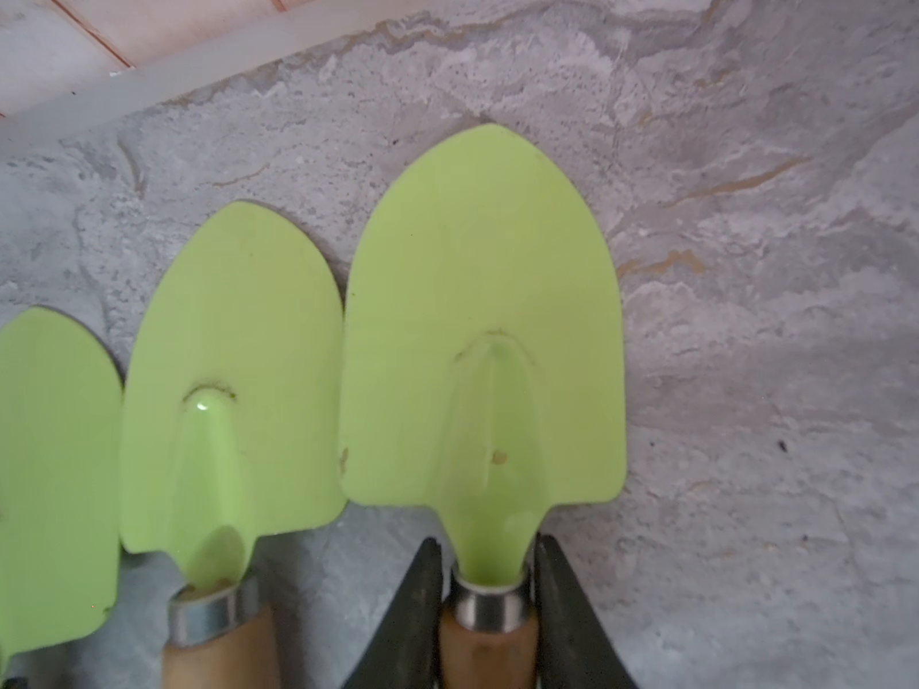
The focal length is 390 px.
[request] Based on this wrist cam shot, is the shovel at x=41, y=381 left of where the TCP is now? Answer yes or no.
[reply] yes
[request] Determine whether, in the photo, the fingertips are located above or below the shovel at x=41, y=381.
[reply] below
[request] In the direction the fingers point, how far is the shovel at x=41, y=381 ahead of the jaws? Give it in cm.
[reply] approx. 3.7 cm
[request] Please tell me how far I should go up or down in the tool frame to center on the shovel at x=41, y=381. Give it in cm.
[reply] 2.4 cm up
